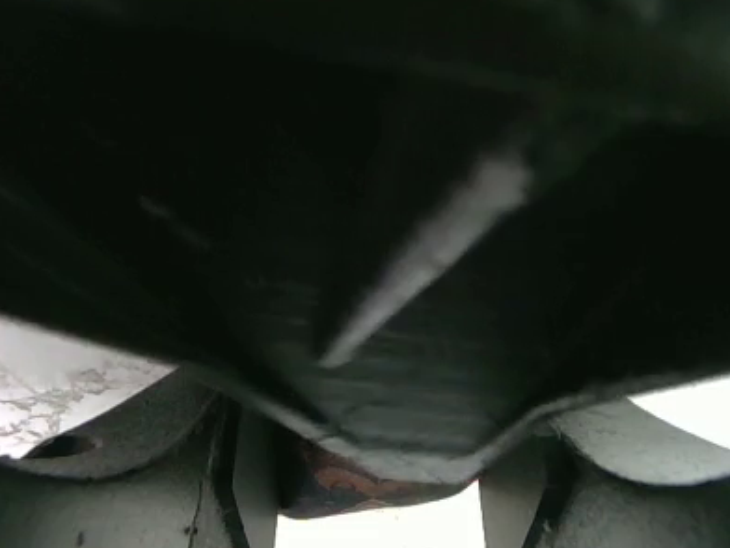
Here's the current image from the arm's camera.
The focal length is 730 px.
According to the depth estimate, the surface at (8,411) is seventeen centimetres from the camera.
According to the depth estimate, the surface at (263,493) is eleven centimetres from the camera.
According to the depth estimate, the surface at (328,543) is nineteen centimetres from the camera.
